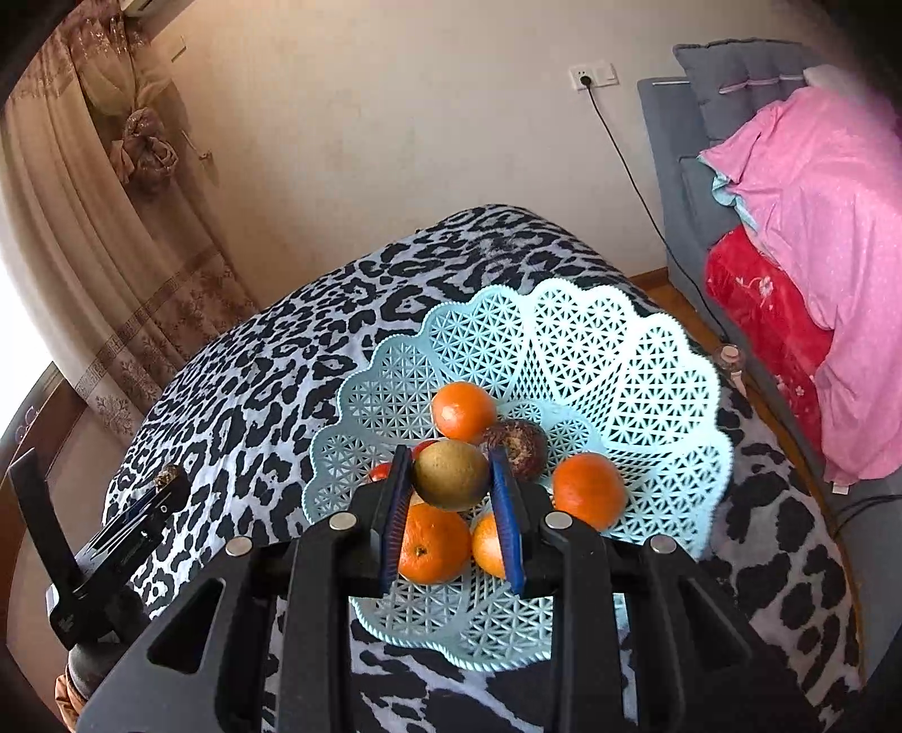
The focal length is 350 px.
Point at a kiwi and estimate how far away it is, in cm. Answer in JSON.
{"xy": [451, 473], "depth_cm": 10.8}
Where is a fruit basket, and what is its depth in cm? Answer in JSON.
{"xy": [620, 361], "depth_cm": 18.8}
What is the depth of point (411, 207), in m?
1.111
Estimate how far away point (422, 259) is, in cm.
44.4
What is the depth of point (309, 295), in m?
0.506
